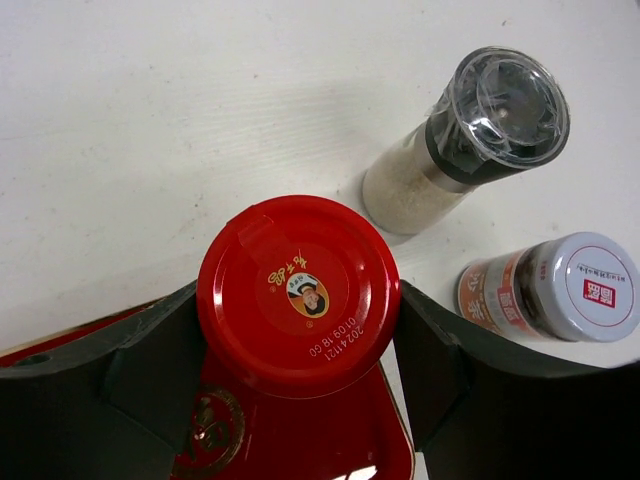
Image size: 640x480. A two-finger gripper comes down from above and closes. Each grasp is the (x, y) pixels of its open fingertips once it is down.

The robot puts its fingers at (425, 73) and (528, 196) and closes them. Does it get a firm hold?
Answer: Yes

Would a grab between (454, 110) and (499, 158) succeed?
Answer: No

